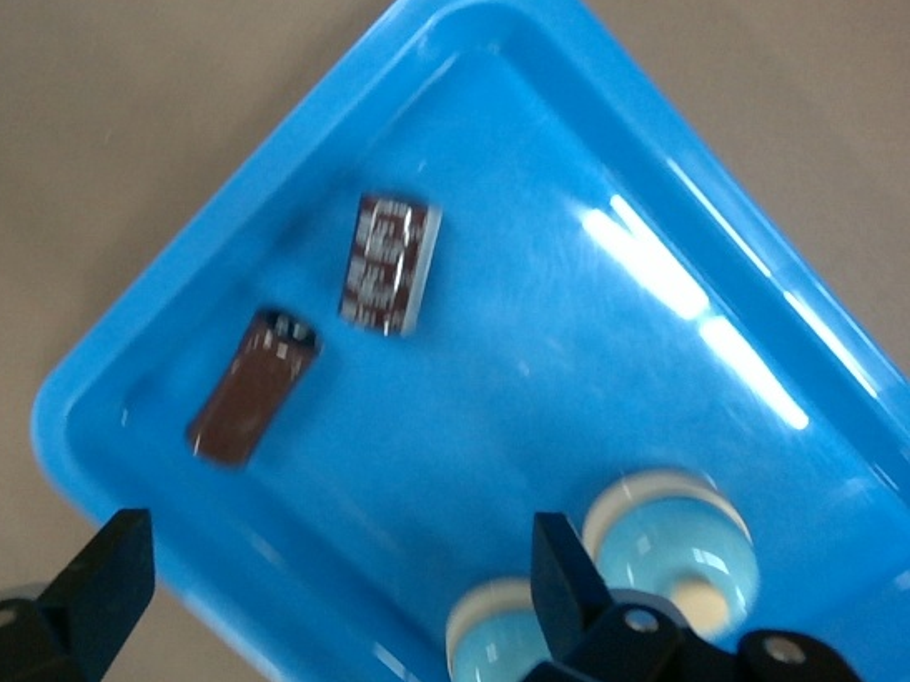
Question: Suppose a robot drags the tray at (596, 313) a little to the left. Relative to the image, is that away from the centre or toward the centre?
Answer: Toward the centre

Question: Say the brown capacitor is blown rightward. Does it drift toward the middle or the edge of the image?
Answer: The middle

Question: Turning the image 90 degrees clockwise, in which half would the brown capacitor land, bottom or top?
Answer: Top

